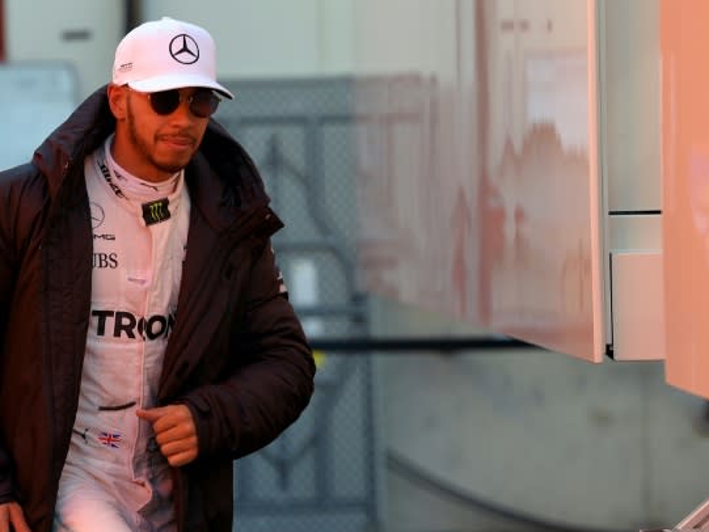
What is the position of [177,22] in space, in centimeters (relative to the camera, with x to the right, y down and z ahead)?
(-38, -52, 816)

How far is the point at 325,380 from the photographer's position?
60.5 feet

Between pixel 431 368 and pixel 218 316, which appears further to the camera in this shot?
pixel 431 368

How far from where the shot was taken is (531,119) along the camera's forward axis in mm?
8137

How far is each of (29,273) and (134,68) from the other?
0.49m

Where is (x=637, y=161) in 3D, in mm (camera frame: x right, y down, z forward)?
(584, -215, 7817)

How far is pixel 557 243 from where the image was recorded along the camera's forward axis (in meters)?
7.72

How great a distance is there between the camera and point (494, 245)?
887 cm

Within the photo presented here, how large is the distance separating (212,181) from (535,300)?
31.2 inches

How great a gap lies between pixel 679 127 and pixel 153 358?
2049mm

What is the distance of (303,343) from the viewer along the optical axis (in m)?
8.59

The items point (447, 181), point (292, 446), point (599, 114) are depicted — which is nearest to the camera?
point (599, 114)

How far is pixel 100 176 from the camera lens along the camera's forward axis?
27.0ft

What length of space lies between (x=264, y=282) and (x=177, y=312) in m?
0.53

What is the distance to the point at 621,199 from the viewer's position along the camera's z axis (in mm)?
7809

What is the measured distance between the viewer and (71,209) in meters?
8.01

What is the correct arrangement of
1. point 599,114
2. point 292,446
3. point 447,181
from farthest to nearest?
point 292,446, point 447,181, point 599,114

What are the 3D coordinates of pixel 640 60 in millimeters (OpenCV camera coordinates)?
(589, -423, 7822)

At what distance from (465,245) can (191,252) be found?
1637 millimetres

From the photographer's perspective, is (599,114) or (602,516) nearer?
(599,114)

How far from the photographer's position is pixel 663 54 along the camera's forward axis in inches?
257

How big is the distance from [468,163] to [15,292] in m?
1.83

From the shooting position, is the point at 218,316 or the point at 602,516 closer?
the point at 218,316
